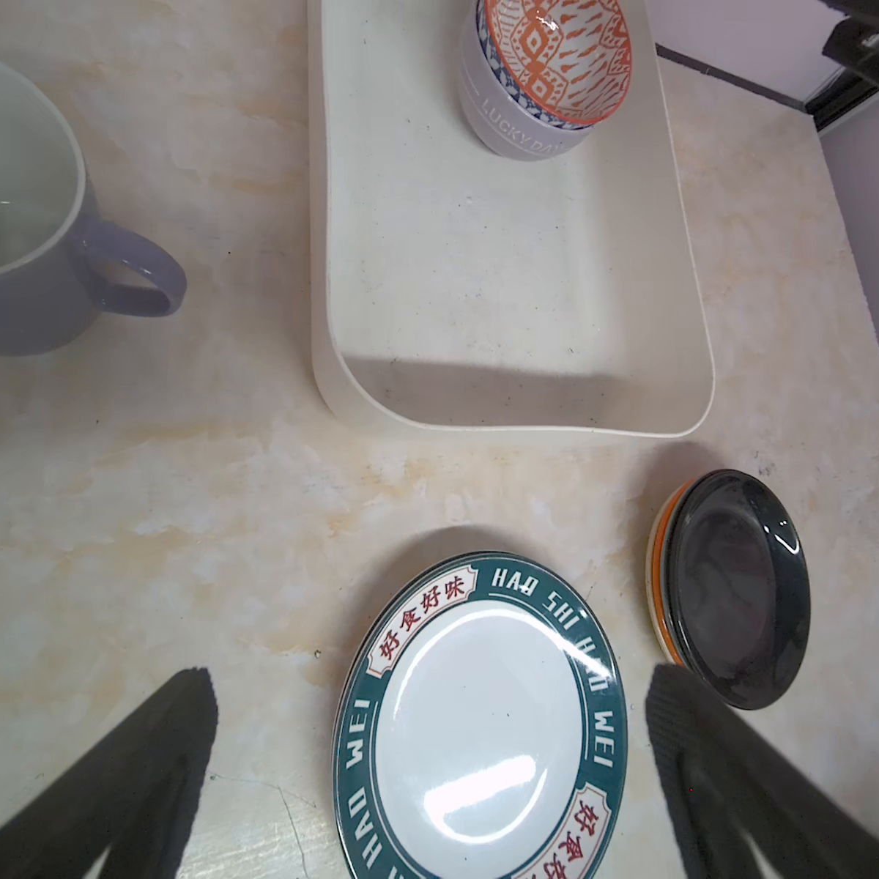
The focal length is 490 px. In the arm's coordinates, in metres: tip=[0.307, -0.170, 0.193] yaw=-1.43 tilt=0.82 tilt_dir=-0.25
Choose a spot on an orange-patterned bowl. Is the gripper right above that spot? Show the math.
Orange-patterned bowl: at (558, 50)
Where the gripper would land: (283, 621)
Offset right in the picture ≈ 0.164 m
Offset up in the picture ≈ 0.373 m
Picture right, in the arm's axes = (cos(yaw), sin(yaw)) = (cos(-1.43), sin(-1.43)) = (0.140, -0.990)
Picture up, in the arm's axes = (-sin(yaw), cos(yaw)) = (0.990, 0.140)
Move = offset right × picture right + offset up × picture up = 0.164 × (0.140, -0.990) + 0.373 × (0.990, 0.140) = (0.392, -0.110) m
New position = tip + move = (0.307, -0.170) + (0.392, -0.110) = (0.699, -0.280) m
Length of the move = √(0.392² + (-0.110)²) = 0.407 m
Lined up (within 0.02 m)? 0.407 ≥ 0.02, so no
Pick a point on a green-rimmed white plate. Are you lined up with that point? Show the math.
Green-rimmed white plate: at (480, 755)
Where the gripper would land: (283, 621)
Offset right in the picture ≈ 0.117 m
Offset up in the picture ≈ -0.073 m
Picture right, in the arm's axes = (cos(yaw), sin(yaw)) = (cos(-1.43), sin(-1.43)) = (0.140, -0.990)
Picture up, in the arm's axes = (-sin(yaw), cos(yaw)) = (0.990, 0.140)
Move = offset right × picture right + offset up × picture up = 0.117 × (0.140, -0.990) + (-0.073) × (0.990, 0.140) = (-0.056, -0.126) m
New position = tip + move = (0.307, -0.170) + (-0.056, -0.126) = (0.251, -0.296) m
Length of the move = √((-0.056)² + (-0.126)²) = 0.138 m
Lined up (within 0.02 m)? 0.138 ≥ 0.02, so no
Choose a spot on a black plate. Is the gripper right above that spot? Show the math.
Black plate: at (738, 575)
Where the gripper would land: (283, 621)
Offset right in the picture ≈ 0.324 m
Offset up in the picture ≈ 0.020 m
Picture right, in the arm's axes = (cos(yaw), sin(yaw)) = (cos(-1.43), sin(-1.43)) = (0.140, -0.990)
Picture up, in the arm's axes = (-sin(yaw), cos(yaw)) = (0.990, 0.140)
Move = offset right × picture right + offset up × picture up = 0.324 × (0.140, -0.990) + 0.020 × (0.990, 0.140) = (0.065, -0.318) m
New position = tip + move = (0.307, -0.170) + (0.065, -0.318) = (0.372, -0.488) m
Length of the move = √(0.065² + (-0.318)²) = 0.325 m
Lined up (within 0.02 m)? 0.325 ≥ 0.02, so no
